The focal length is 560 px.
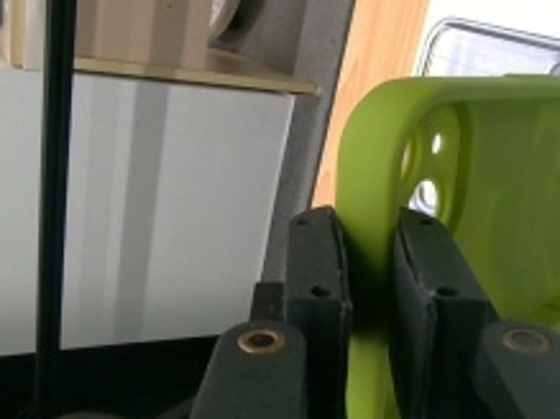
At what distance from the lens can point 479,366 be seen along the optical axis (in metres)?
0.064

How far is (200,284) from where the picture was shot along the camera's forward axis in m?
1.541

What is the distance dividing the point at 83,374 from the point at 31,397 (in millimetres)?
106

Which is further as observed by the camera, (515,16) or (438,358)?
(515,16)

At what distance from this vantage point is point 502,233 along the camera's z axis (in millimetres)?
144

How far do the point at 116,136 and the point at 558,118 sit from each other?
4.038 feet

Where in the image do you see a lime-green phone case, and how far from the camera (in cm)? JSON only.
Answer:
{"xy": [515, 195], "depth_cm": 14.0}

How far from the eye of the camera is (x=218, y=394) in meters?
0.061

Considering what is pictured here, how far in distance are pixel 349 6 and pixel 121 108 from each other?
60.5 centimetres

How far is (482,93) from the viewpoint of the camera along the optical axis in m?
0.094

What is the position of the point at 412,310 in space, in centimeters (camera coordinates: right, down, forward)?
(1.8, 1.4, 7.5)

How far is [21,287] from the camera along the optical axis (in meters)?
1.320

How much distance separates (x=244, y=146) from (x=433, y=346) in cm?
138.5

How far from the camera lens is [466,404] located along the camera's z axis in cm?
7.1

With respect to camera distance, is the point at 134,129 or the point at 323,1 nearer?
the point at 134,129

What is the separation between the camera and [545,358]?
6.1 centimetres

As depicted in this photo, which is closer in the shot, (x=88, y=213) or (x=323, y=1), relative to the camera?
(x=88, y=213)

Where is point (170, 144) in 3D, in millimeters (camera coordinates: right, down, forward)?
(-262, -156, 1343)
